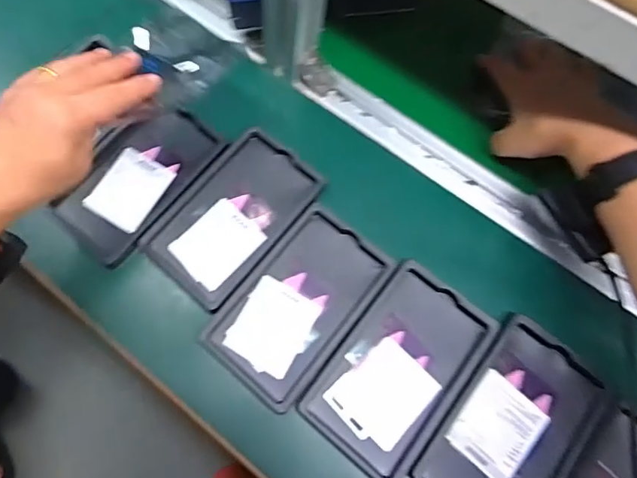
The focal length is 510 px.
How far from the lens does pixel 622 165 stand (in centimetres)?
41.1

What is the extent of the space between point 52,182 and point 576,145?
393 mm

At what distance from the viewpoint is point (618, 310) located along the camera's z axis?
0.466 meters

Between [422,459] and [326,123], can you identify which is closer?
[422,459]

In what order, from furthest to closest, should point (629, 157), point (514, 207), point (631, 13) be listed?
point (514, 207), point (629, 157), point (631, 13)

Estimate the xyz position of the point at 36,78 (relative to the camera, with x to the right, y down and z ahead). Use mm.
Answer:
(-197, -112, 325)

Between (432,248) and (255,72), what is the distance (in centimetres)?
24.9

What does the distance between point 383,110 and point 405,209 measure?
0.103 metres

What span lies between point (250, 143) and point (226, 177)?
42 mm

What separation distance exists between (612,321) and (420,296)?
0.506 ft

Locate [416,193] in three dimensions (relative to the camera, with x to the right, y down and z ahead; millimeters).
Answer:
(93, -48, 516)

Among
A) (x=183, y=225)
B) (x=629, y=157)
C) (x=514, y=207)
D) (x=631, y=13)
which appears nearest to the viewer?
(x=631, y=13)

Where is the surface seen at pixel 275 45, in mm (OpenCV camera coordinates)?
(-42, -187, 473)

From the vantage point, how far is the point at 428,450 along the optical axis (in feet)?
1.420

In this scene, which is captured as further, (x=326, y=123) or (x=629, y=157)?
(x=326, y=123)

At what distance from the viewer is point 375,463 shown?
42.6cm

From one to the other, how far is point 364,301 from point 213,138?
204mm

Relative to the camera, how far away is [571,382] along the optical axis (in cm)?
46.1

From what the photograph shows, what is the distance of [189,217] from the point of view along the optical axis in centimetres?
46.0

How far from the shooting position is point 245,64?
0.507m

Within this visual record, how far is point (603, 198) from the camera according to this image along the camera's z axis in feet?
1.361

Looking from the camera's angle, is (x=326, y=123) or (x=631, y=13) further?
(x=326, y=123)

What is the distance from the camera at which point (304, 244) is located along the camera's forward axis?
0.466 m
